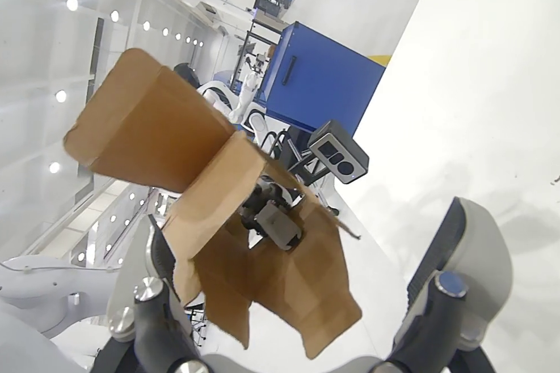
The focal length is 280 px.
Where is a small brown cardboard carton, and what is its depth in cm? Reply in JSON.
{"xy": [131, 133], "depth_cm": 15.2}
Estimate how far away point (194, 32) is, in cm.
608.0
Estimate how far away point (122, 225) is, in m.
5.855
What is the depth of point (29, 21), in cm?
346.8
